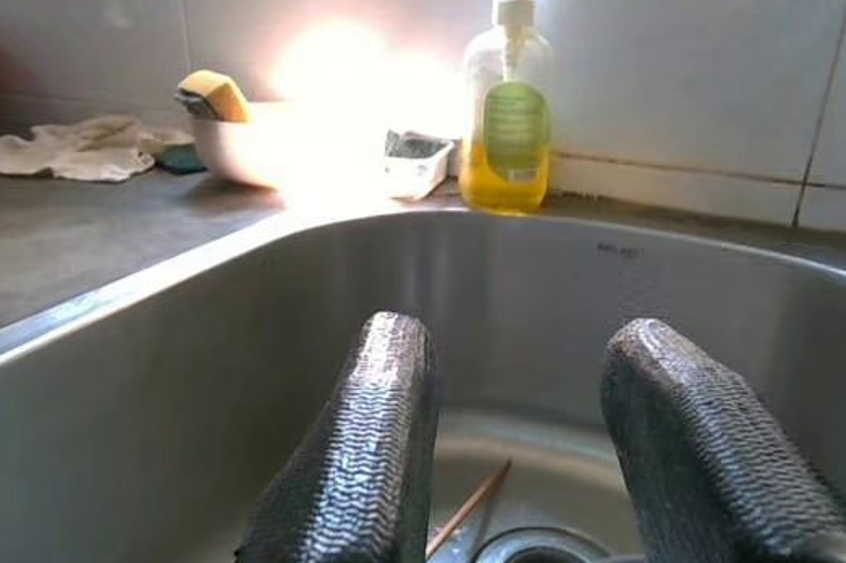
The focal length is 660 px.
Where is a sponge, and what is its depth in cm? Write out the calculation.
Position in the image: (209, 91)
Opposite edges: (211, 116), (220, 75)
Size in pixels = √((220 - 211)² + (116 - 75)²) = 42 px
Actual size ≈ 3.2 cm
Depth = focal length × actual size / size in pixels = 660 × 3.2 / 42 = 50.3 cm
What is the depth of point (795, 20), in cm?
44.4
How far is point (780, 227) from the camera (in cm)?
48.5
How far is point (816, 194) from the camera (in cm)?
47.4
